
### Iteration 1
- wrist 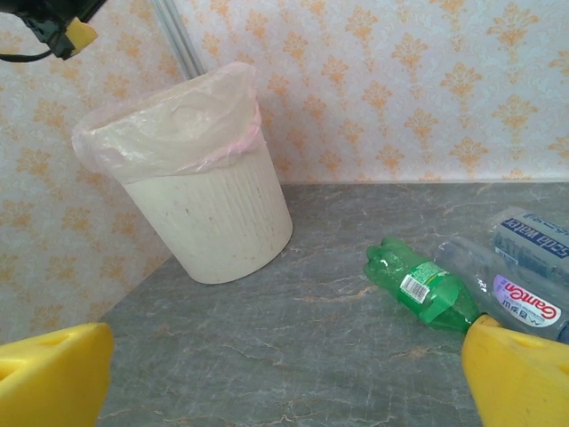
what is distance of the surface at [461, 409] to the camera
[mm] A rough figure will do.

301 mm

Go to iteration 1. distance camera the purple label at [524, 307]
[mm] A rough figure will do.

308 mm


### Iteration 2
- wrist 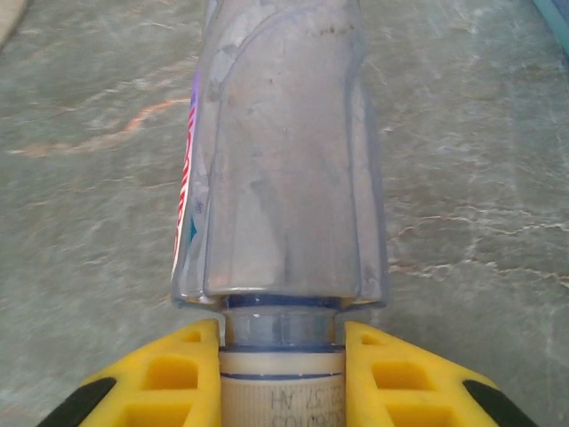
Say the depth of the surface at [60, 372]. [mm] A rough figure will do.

153 mm

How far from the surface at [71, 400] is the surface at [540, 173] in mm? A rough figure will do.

150 mm

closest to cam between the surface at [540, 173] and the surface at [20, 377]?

The surface at [540, 173]

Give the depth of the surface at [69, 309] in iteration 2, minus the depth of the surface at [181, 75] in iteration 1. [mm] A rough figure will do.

-667 mm


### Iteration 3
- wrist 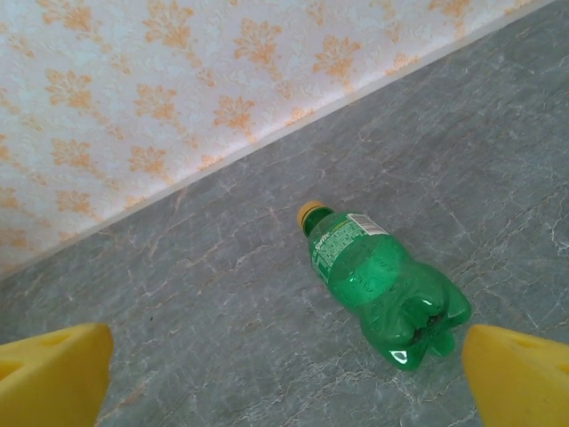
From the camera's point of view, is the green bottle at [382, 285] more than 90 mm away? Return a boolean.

True

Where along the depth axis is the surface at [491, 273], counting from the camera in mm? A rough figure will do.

241 mm

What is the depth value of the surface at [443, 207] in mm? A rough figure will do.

284 mm

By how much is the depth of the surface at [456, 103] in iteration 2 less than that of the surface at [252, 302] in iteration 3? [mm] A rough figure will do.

175 mm

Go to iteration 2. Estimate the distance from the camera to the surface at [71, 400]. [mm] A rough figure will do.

58 mm

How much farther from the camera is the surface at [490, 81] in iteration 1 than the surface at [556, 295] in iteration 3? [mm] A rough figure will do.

305 mm

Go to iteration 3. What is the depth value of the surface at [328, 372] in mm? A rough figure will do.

254 mm

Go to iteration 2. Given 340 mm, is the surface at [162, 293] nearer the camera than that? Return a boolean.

True

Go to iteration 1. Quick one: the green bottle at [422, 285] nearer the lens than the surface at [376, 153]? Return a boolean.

True

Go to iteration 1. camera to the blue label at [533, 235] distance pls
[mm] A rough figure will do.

361 mm

